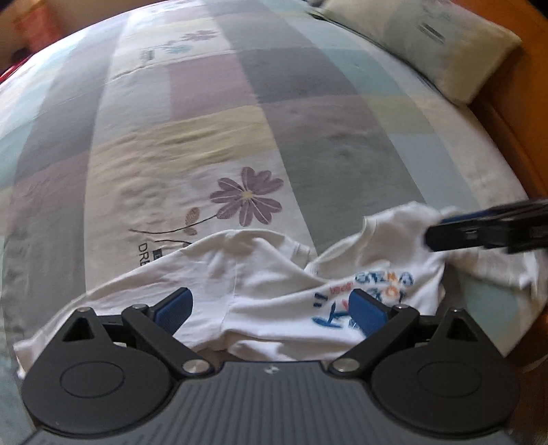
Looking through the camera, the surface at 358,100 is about 51.2 centimetres away.
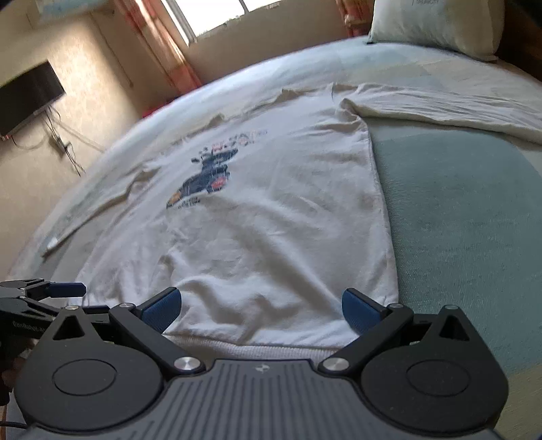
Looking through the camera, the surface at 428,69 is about 35.7 centimetres away.
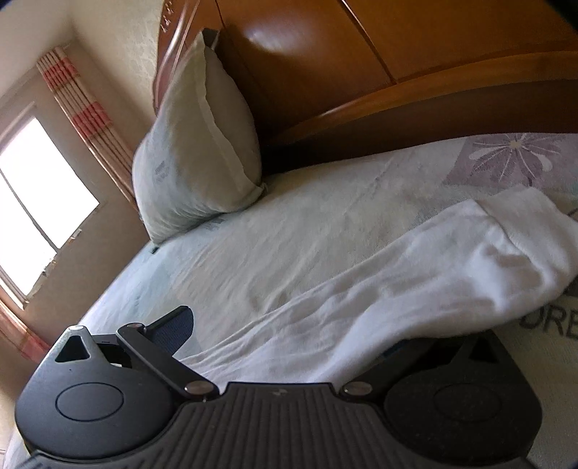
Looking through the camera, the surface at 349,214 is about 22.7 centimetres away.
